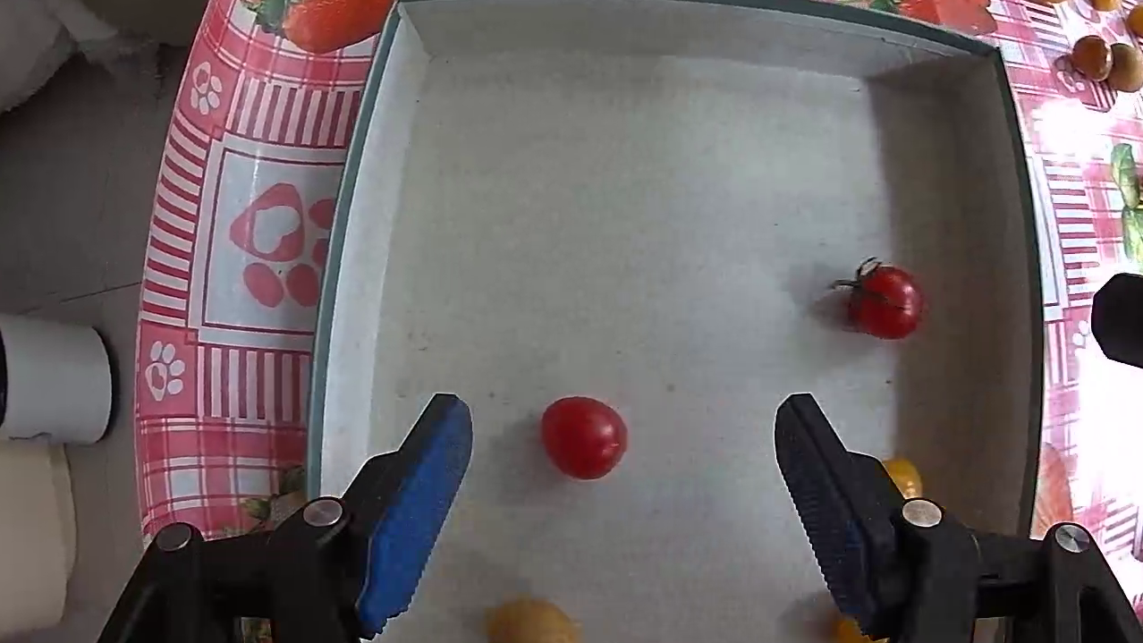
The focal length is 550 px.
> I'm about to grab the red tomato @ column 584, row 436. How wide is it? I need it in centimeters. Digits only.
2.3
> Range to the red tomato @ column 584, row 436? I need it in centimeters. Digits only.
14.0
